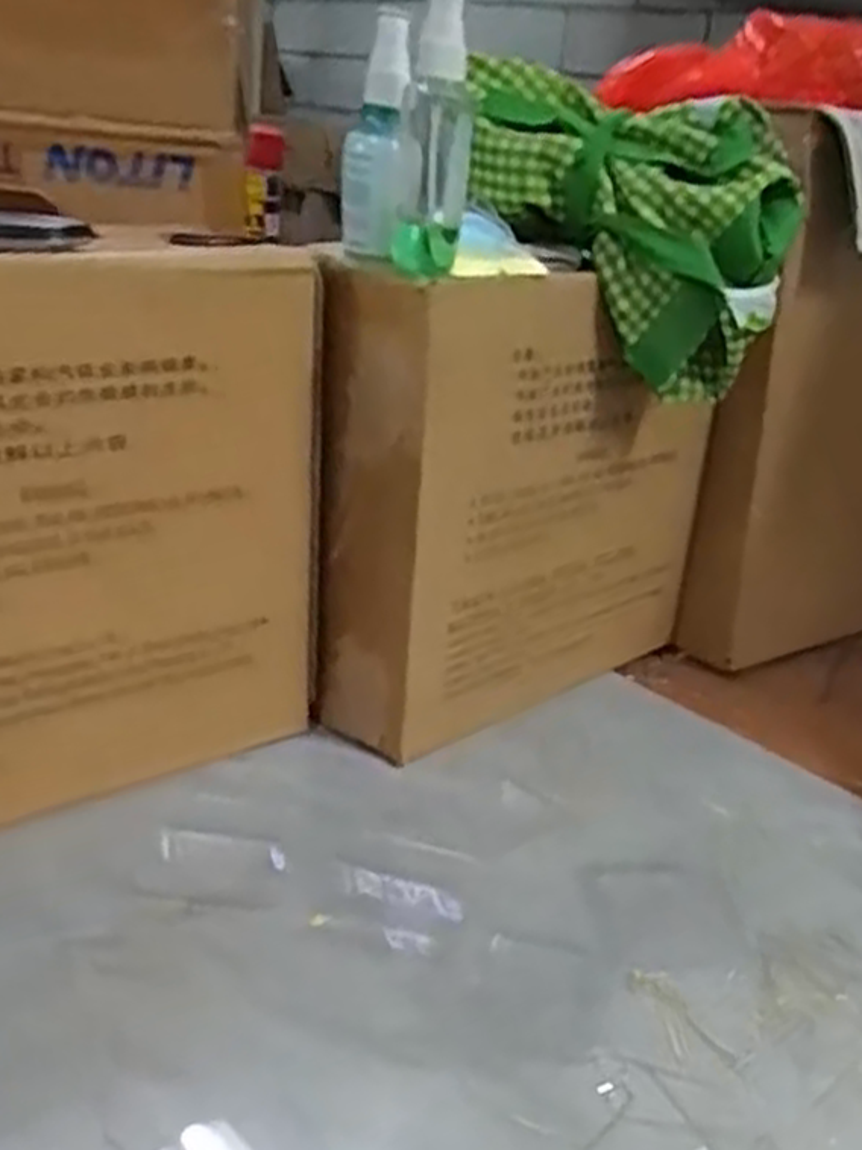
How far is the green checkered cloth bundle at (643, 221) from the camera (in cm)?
67.5
